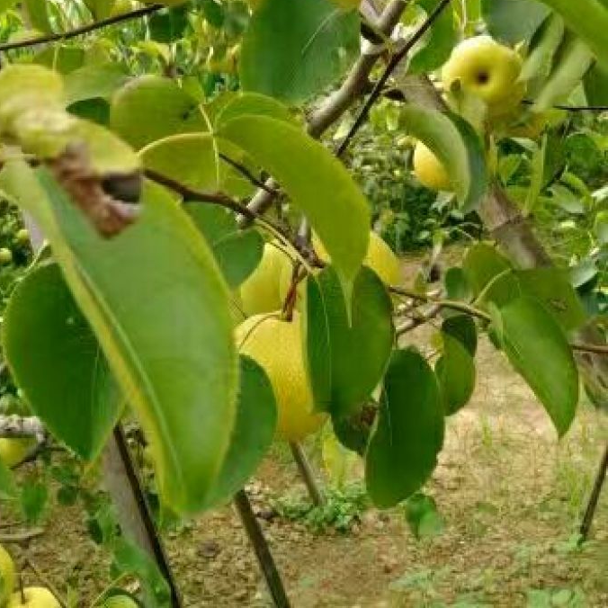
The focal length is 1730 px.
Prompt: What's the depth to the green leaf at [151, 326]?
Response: About 22.3 in.

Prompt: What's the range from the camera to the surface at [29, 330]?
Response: About 26.3 in.

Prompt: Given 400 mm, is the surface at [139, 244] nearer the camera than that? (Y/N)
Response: N.

